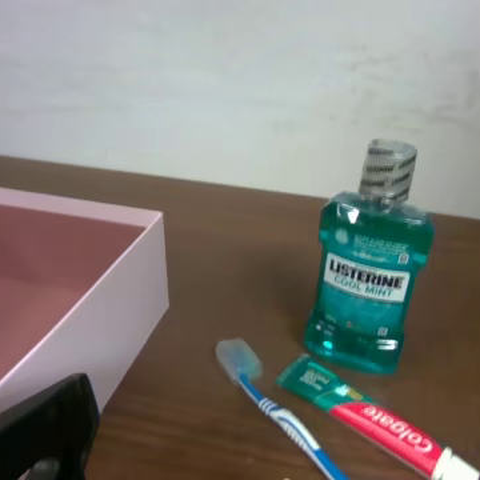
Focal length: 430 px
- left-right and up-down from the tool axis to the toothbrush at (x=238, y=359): left by 51 millimeters; down by 146 millimeters
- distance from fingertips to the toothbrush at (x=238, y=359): 242 millimeters
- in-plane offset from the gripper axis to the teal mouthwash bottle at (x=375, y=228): right by 44 millimeters; down by 38 millimeters
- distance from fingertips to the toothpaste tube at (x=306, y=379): 228 millimeters
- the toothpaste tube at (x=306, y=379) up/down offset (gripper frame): down by 151 millimeters
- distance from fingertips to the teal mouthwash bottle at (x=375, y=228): 193 millimeters
